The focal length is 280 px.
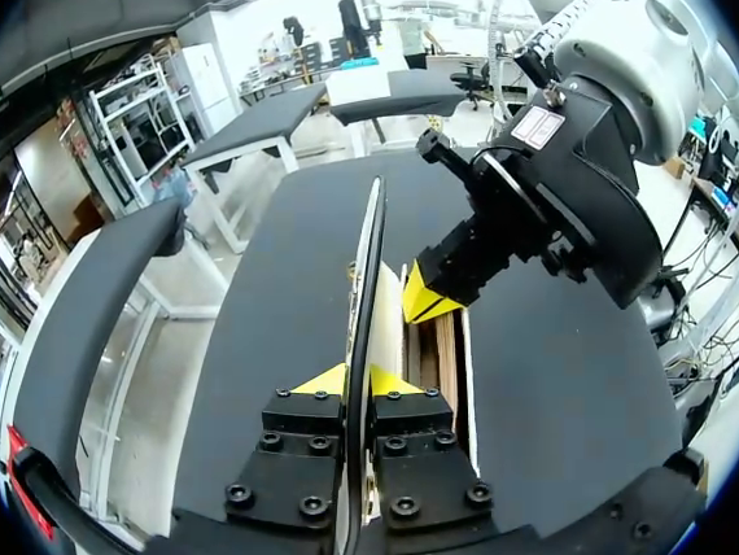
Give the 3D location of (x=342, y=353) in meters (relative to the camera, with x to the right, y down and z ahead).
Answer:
(-0.034, 0.099, 0.346)

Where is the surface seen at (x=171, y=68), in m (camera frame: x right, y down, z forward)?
(-2.868, -3.079, 2.316)

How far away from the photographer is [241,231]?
2086mm

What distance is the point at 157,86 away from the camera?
221.1 cm

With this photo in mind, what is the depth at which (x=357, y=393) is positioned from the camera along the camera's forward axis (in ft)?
0.301

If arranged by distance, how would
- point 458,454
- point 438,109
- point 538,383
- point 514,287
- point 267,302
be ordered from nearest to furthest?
point 458,454 < point 538,383 < point 514,287 < point 267,302 < point 438,109

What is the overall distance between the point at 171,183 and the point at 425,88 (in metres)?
2.837

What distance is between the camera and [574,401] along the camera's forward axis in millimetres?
239

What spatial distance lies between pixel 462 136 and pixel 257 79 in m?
3.880

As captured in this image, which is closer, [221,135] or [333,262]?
[333,262]

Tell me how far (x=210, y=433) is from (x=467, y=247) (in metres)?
0.379

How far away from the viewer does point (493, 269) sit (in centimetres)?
17.0

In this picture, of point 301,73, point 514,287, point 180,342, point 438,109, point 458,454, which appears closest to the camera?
point 458,454

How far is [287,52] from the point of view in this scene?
3.451m

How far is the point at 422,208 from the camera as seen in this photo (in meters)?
0.517

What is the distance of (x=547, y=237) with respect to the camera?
0.438ft

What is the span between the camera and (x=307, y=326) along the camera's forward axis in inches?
15.02

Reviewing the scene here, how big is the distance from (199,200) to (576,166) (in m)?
3.569

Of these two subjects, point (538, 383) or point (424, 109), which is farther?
point (424, 109)

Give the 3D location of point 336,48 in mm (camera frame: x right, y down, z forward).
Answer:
(-488, -3742, 3318)

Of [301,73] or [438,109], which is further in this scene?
[301,73]

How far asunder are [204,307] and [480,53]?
4.624 metres

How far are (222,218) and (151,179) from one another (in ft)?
5.921
